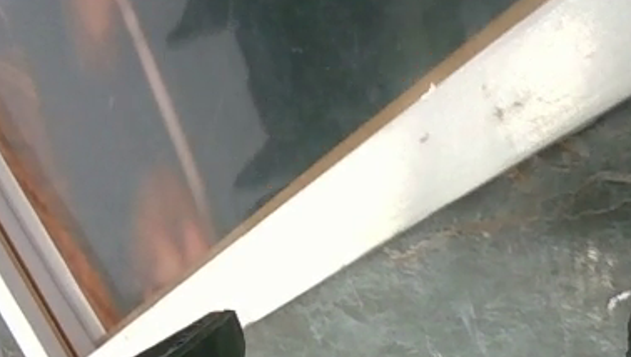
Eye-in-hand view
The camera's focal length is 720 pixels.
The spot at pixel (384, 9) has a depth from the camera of 167 millimeters.
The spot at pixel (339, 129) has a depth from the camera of 187 millimeters.
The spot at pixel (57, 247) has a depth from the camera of 310 millimeters.
